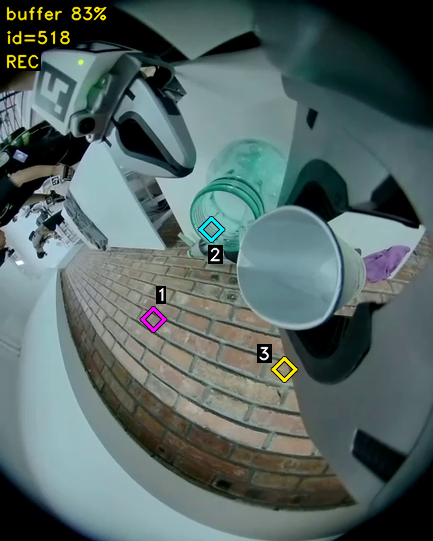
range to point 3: 23.2 cm
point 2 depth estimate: 13.0 cm
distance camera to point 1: 43.3 cm
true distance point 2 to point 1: 43.7 cm
